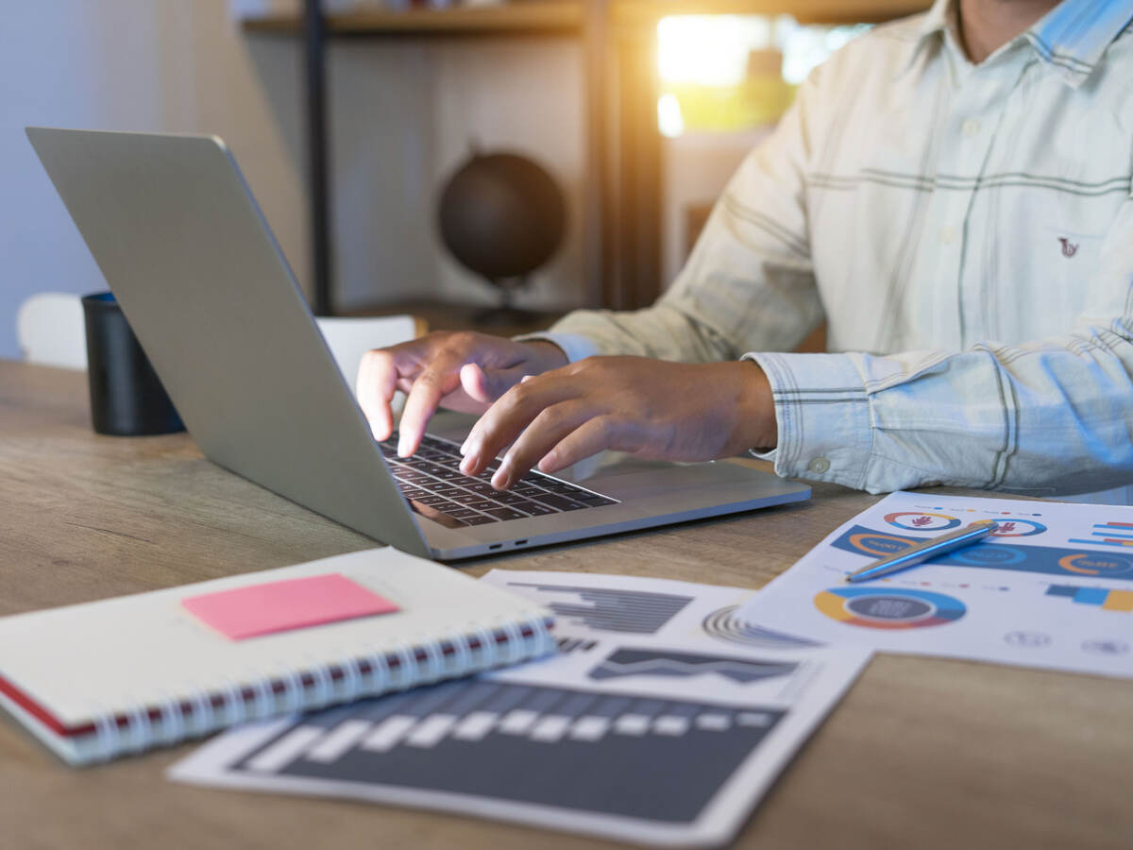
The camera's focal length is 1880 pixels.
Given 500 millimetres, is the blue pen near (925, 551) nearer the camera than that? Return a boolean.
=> false
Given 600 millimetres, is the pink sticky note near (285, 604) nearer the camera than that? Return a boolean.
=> false
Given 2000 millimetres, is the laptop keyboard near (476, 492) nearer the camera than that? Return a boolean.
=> true
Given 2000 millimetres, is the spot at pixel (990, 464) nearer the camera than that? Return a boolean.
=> true
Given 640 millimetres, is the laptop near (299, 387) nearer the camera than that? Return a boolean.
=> false
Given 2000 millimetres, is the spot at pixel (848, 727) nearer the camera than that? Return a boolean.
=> true
